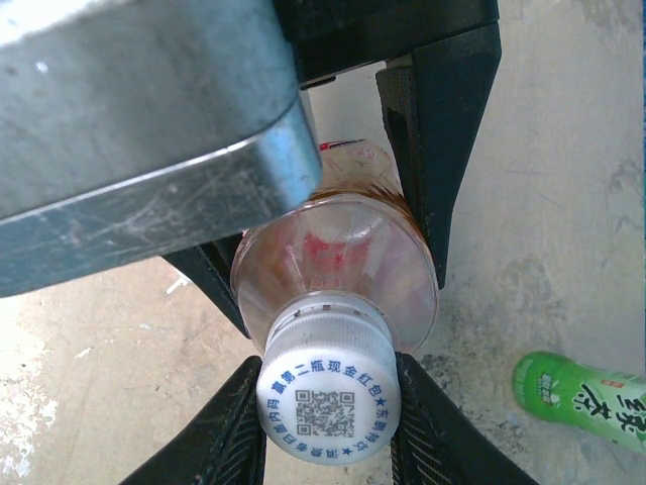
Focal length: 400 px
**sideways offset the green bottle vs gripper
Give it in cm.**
The lateral shift required before the jaws line up with the green bottle is 22.8 centimetres right.

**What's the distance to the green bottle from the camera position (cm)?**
The depth at the green bottle is 32.8 centimetres.

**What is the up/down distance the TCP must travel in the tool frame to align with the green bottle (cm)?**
The TCP, moving up or down in the tool frame to center on the green bottle, needs to go 19.9 centimetres down.

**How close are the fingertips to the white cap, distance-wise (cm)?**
From the fingertips, the distance to the white cap comes to 1.9 centimetres.

